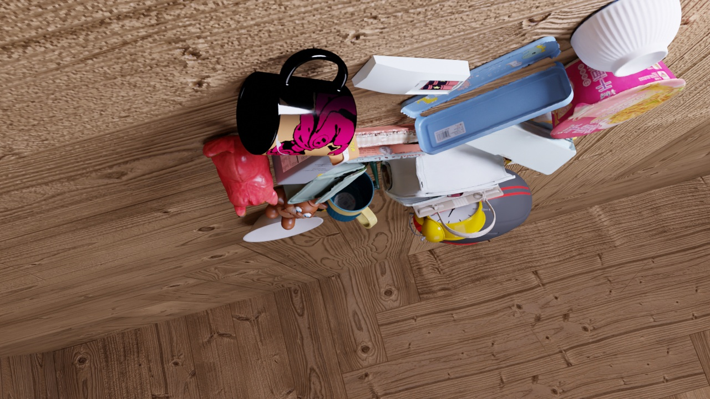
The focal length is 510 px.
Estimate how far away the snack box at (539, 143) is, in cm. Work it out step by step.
Edges: (499, 148), (575, 148)
Actual size ≈ 13.7 cm
Apparent size = 575 − 499 = 76 px
Depth = focal length × actual size / apparent size = 510 × 13.7 / 76 = 91.9 cm
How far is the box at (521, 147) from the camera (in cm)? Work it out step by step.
Edges: (467, 143), (575, 153)
Actual size ≈ 17.0 cm
Apparent size = √((575 − 467)² + (153 − 143)²) = 108 px
Depth = focal length × actual size / apparent size = 510 × 17.0 / 108 = 80.3 cm
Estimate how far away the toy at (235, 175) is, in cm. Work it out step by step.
Edges: (225, 136), (262, 204)
Actual size ≈ 9.8 cm
Apparent size = √((262 − 225)² + (204 − 136)²) = 77 px
Depth = focal length × actual size / apparent size = 510 × 9.8 / 77 = 64.9 cm
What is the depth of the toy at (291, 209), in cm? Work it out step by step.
Edges: (274, 188), (326, 208)
Actual size ≈ 10.1 cm
Apparent size = √((326 − 274)² + (208 − 188)²) = 56 px
Depth = focal length × actual size / apparent size = 510 × 10.1 / 56 = 92.0 cm
